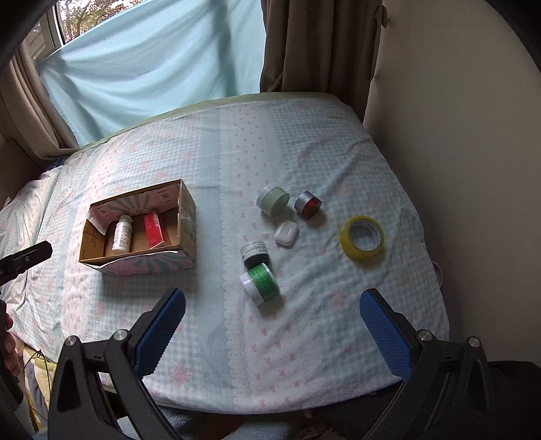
If you were aiming the camera, would you swing it left or right to put the yellow tape roll dead centre?
Answer: Right.
Measuring each object's horizontal distance from the right edge of the image, which is farther, the yellow tape roll or the white lid at (x=250, y=289)?
Answer: The white lid.
